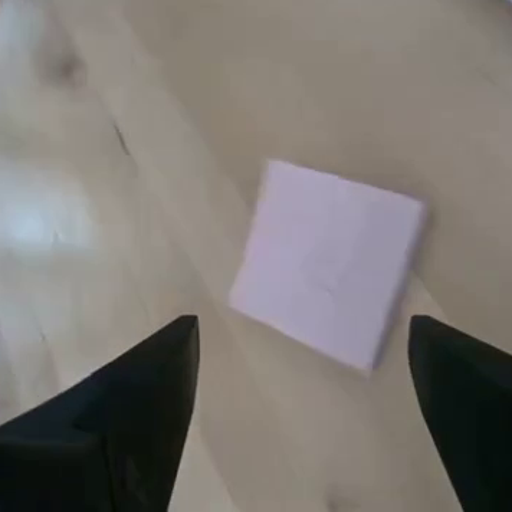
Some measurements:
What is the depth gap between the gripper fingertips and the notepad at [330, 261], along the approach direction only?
9.4 centimeters.

